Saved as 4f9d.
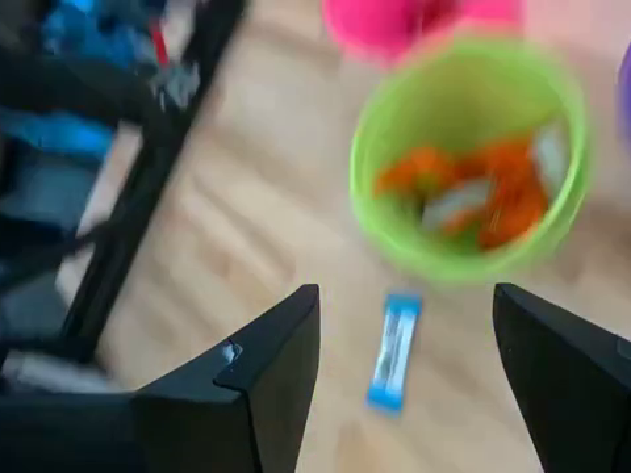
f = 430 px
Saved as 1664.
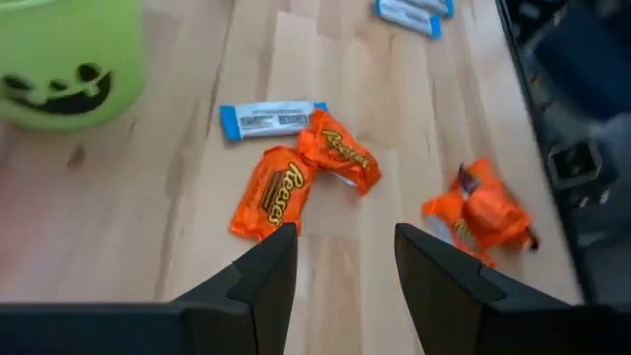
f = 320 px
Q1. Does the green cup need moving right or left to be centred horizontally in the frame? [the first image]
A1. left

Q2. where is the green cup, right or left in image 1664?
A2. left

